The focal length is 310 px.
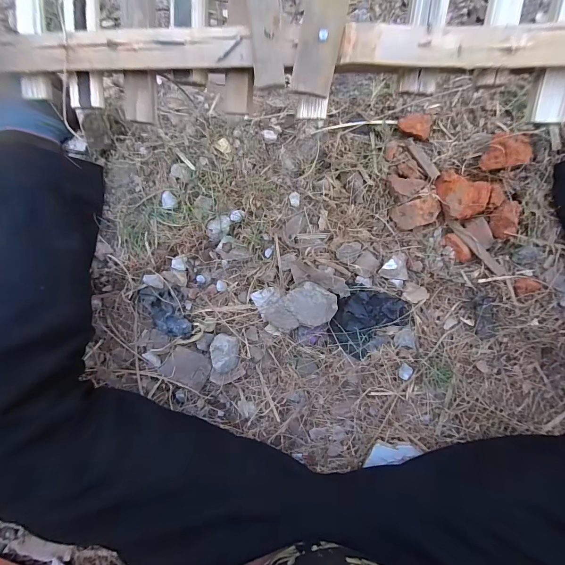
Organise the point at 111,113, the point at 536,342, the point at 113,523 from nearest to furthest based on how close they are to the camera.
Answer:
the point at 113,523 → the point at 536,342 → the point at 111,113

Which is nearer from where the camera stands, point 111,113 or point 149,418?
point 149,418

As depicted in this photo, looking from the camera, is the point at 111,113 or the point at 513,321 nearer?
the point at 513,321

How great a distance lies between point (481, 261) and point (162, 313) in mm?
463

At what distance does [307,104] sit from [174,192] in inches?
13.10

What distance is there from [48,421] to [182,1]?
405 millimetres

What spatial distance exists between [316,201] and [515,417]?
1.268ft

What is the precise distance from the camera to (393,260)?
0.424 m

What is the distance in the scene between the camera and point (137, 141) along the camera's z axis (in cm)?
46.2

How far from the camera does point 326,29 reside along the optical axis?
0.510 feet

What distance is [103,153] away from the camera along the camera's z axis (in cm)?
46.3

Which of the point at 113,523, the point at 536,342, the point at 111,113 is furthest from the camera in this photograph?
the point at 111,113

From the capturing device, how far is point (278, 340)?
1.554 ft

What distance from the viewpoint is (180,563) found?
1.276 ft

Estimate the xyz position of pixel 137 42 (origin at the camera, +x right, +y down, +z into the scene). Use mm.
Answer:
(-81, -135, 173)

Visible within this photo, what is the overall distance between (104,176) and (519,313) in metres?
0.617

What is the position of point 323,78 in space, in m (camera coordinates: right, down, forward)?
(0.022, -0.108, 0.164)

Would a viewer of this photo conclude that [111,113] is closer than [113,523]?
No

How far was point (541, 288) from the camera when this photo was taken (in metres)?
0.390

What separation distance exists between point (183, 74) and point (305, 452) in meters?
0.484

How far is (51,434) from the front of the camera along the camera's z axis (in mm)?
335

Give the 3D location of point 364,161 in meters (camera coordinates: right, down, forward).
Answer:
(0.113, -0.166, 0.423)

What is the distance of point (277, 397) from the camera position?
47.6 cm
